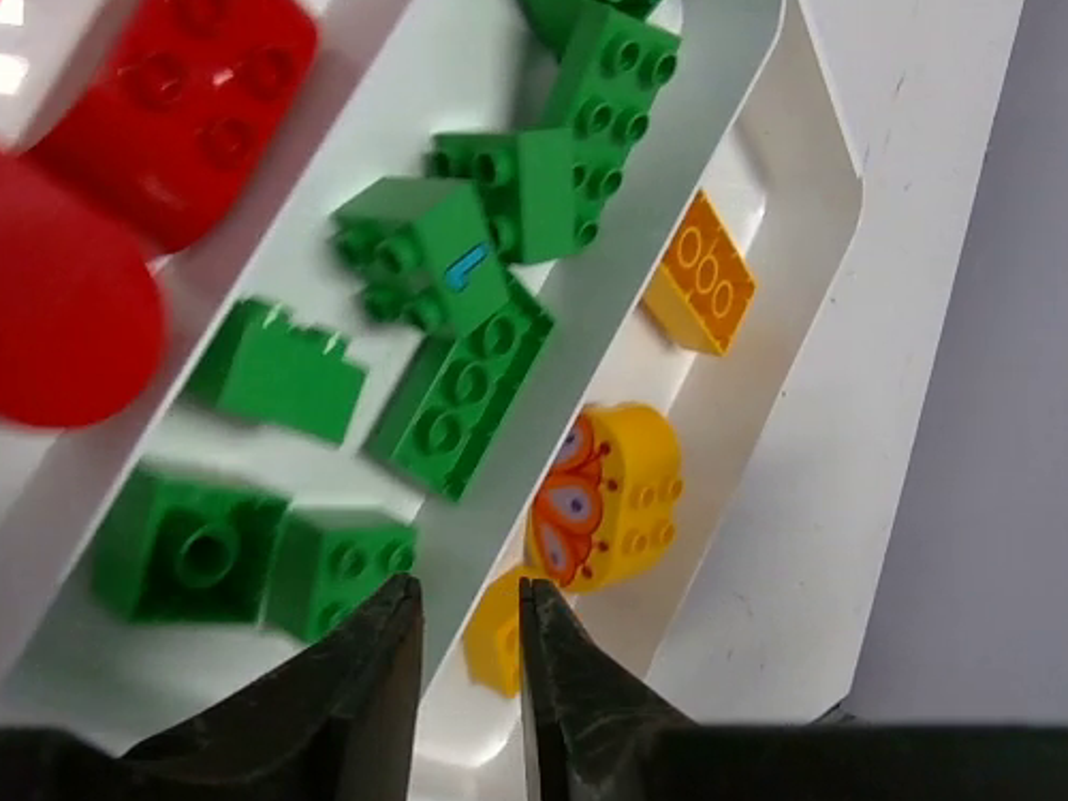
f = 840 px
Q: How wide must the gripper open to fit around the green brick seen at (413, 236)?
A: Approx. 3.3 centimetres.
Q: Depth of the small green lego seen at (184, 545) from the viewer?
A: Approx. 17.5 centimetres.
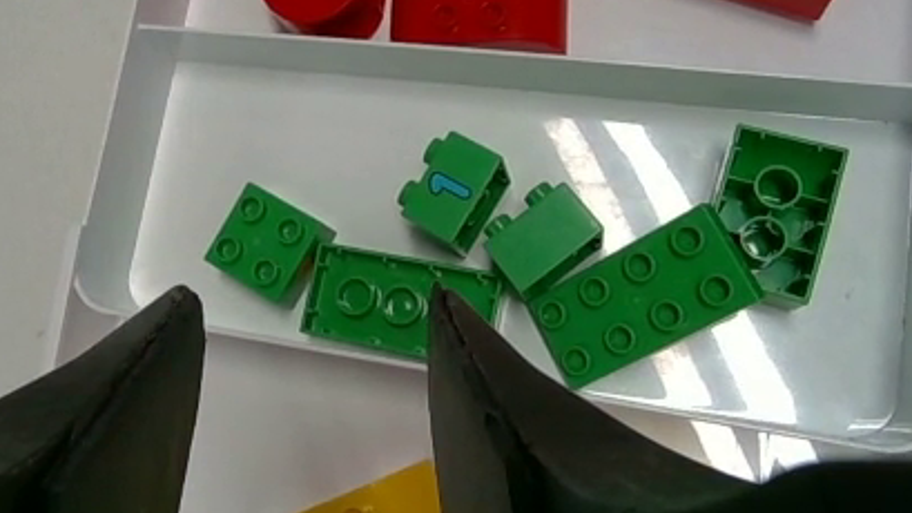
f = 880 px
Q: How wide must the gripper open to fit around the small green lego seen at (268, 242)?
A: Approx. 3.5 centimetres.
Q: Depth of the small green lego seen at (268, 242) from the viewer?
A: Approx. 29.9 centimetres.
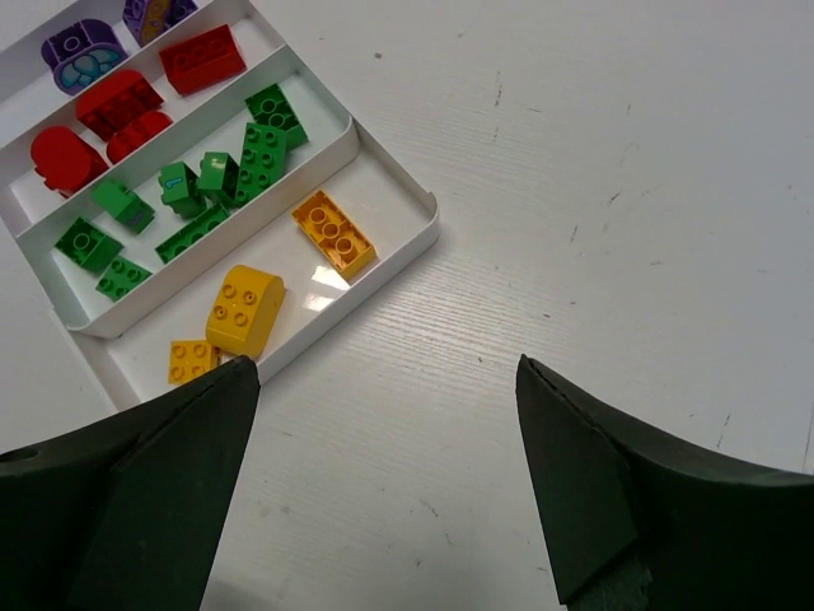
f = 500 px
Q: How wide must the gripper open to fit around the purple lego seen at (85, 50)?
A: Approx. 5.9 centimetres.
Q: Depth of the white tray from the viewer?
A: Approx. 39.0 centimetres.
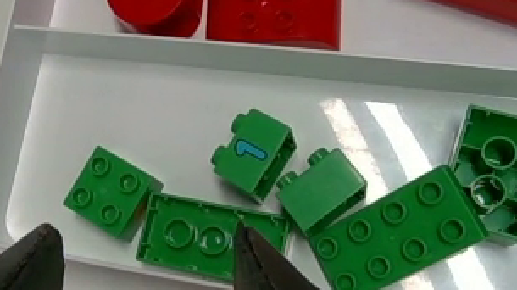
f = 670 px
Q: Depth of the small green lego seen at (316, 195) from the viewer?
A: Approx. 26.3 centimetres.
